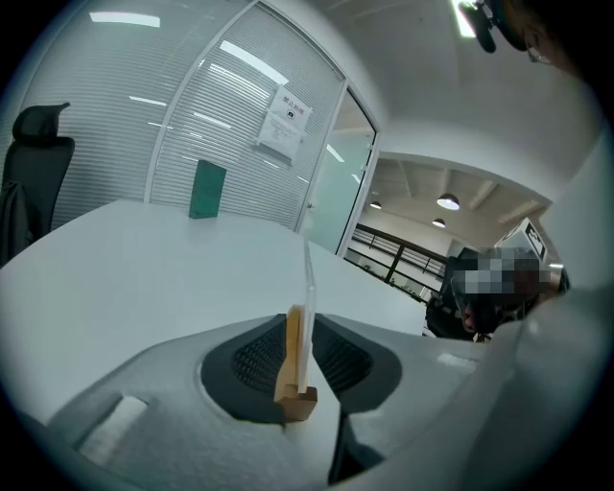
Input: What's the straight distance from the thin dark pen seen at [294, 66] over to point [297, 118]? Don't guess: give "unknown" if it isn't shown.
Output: unknown
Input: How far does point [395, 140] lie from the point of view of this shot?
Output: 165.7 cm
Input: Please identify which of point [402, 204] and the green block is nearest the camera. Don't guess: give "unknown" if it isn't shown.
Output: the green block
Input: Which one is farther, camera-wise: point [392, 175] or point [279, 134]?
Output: point [392, 175]
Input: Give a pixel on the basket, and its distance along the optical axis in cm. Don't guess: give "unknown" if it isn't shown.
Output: unknown
